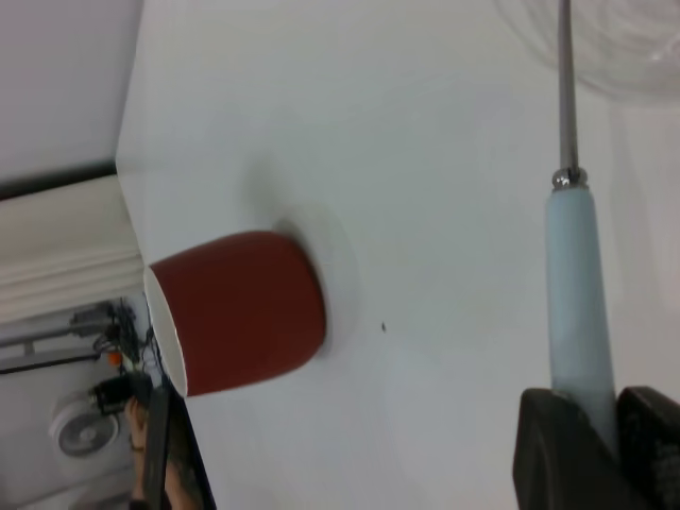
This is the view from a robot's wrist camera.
Measured from the camera, the spot at pixel (222, 259) is 0.362 m away.
Between the spot at pixel (55, 142) and the spot at pixel (96, 367), the object deeper in the scene is the spot at pixel (96, 367).
The spot at pixel (218, 43) has a depth from the camera of 0.427 m.
The 3D distance between the spot at pixel (222, 259) and the spot at pixel (141, 428) comes to 1.905 m.
The camera is separated from the spot at pixel (141, 428) by 2.100 m.
The spot at pixel (608, 89) appears at a camera distance of 0.174 m.
The distance from the camera to the spot at pixel (45, 165) is 0.890 m.
